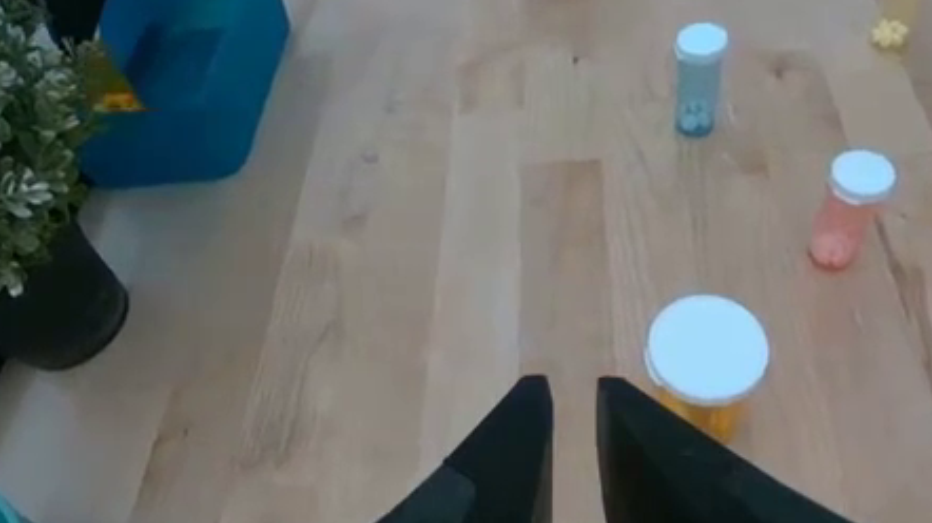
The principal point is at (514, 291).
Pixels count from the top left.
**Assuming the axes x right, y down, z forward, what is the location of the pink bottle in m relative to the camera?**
(0.151, -0.048, 0.295)

